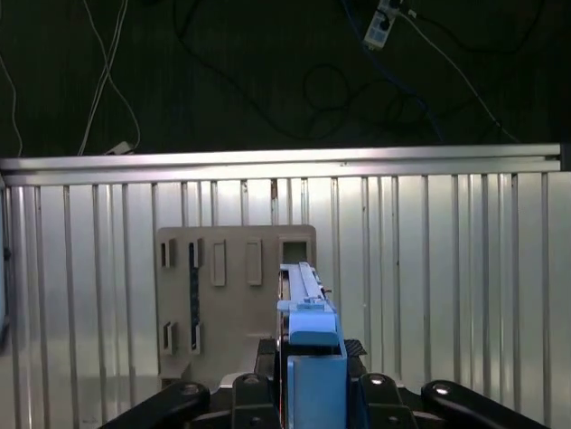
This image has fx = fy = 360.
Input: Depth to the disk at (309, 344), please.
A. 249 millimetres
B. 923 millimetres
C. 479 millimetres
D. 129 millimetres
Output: D
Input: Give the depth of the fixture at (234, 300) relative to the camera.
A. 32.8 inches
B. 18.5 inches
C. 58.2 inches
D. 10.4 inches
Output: B
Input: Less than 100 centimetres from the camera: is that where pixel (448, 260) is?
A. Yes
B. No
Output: A
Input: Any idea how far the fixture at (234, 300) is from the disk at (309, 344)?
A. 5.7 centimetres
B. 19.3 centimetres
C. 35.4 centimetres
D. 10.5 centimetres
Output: C
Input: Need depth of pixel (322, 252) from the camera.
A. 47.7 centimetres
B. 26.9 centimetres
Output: A
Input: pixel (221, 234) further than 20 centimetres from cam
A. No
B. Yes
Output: B
